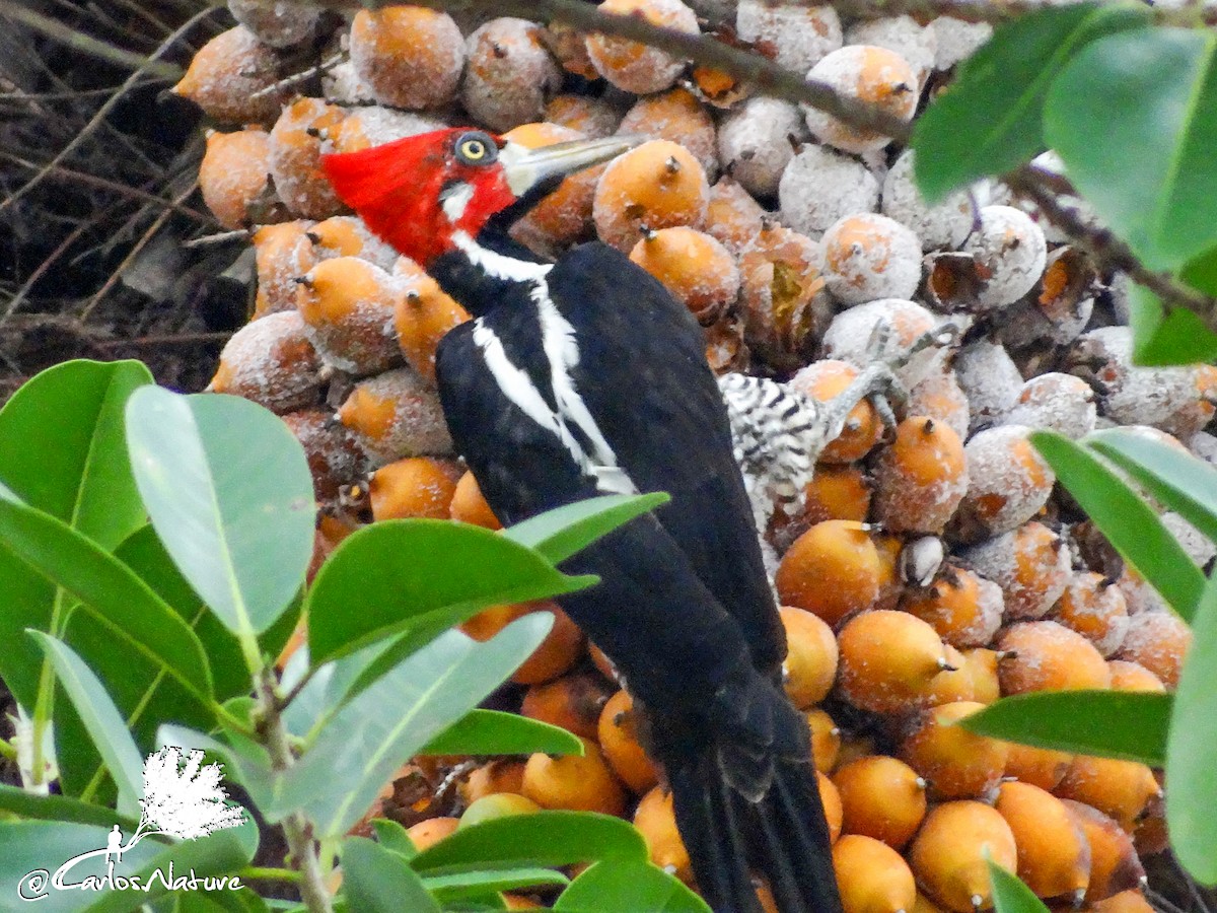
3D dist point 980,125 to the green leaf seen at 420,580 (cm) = 24
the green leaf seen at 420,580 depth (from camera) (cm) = 66
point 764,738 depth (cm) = 98
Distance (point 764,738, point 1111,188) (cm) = 48
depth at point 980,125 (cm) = 59
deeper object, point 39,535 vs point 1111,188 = point 39,535
